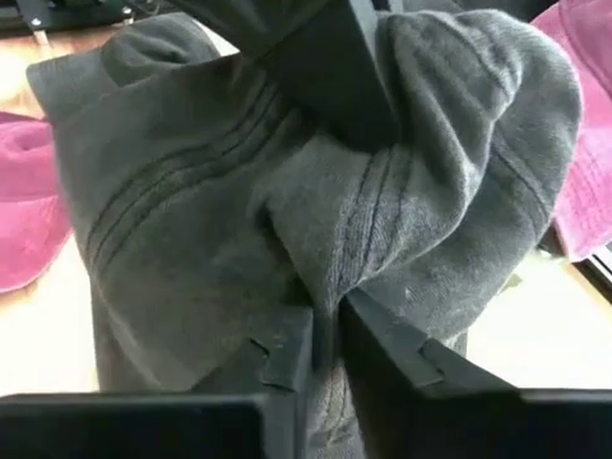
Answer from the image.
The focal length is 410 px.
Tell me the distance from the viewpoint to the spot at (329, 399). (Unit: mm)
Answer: 99 millimeters
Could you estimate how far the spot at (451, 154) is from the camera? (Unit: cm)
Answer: 9.9 centimeters
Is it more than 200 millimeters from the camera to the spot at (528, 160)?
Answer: no
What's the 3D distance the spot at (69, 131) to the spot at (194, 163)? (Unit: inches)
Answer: 1.8 inches
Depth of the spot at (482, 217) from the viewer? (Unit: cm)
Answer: 11.2 centimeters
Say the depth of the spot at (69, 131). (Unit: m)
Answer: 0.122 meters
